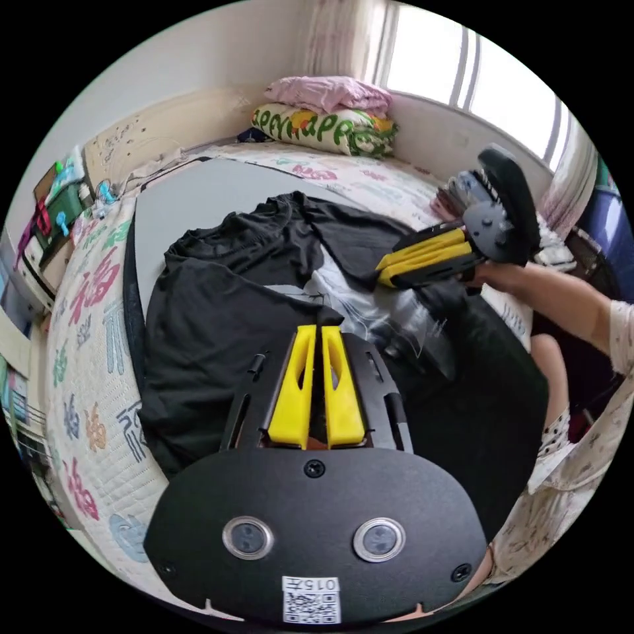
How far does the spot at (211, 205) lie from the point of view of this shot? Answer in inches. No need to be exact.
Approx. 15 inches
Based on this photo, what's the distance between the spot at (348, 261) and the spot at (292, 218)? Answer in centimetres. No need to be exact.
Approx. 16 centimetres
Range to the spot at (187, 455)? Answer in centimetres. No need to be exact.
Approx. 14 centimetres
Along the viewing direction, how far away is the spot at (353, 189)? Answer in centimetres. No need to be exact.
Approx. 51 centimetres
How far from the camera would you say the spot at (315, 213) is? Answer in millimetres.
Approx. 355 millimetres
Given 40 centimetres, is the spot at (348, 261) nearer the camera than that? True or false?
True
